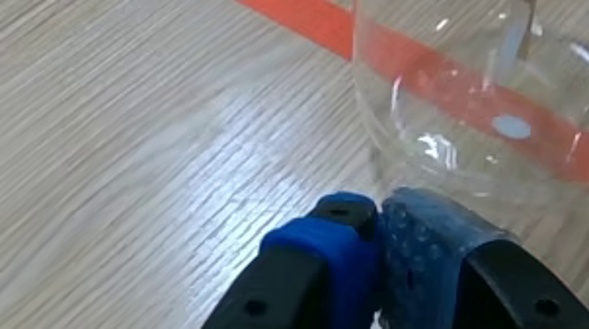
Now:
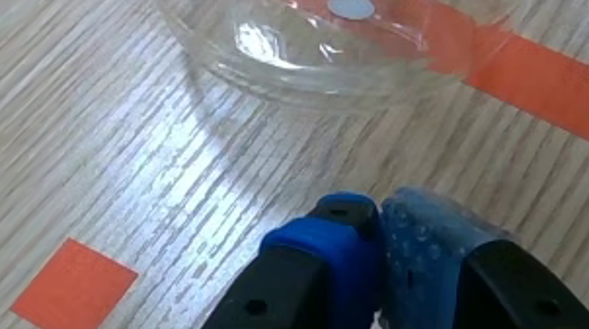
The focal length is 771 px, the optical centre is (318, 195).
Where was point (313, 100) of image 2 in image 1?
[480, 202]
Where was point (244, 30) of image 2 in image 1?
[424, 137]
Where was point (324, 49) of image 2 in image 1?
[490, 161]
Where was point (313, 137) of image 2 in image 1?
hidden
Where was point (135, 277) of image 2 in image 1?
out of view
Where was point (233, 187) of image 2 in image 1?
hidden
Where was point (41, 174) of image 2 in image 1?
[256, 243]
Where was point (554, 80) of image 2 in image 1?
out of view
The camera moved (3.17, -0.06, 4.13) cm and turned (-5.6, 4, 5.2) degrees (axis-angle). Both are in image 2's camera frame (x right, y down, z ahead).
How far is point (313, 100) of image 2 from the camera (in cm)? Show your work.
In image 1: (480, 202)
Lens distortion: small
With the camera's turn undone = (480, 202) rotated by (5.6, -4, -5.2) degrees = (422, 115)
Shift in x = 422 - 313 = 109 px
Pixels from centre = 422 - 318 = 104 px
Depth = (focal length · move right - pixels from centre · move ahead) / shift = (771 · 3.17 - 104 · 4.13) / 109 = (2444.07 - 429.52) / 109 = 2014.55 / 109 = 18.5 cm
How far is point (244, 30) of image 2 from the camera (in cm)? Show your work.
In image 1: (424, 137)
Lens distortion: small
With the camera's turn undone = (424, 137) rotated by (5.6, -4, -5.2) degrees = (361, 54)
Shift in x = 361 - 244 = 117 px
Pixels from centre = 361 - 318 = 43 px
Depth = (focal length · move right - pixels from centre · move ahead) / shift = (771 · 3.17 - 43 · 4.13) / 117 = (2444.07 - 177.59) / 117 = 2266.48 / 117 = 19.4 cm
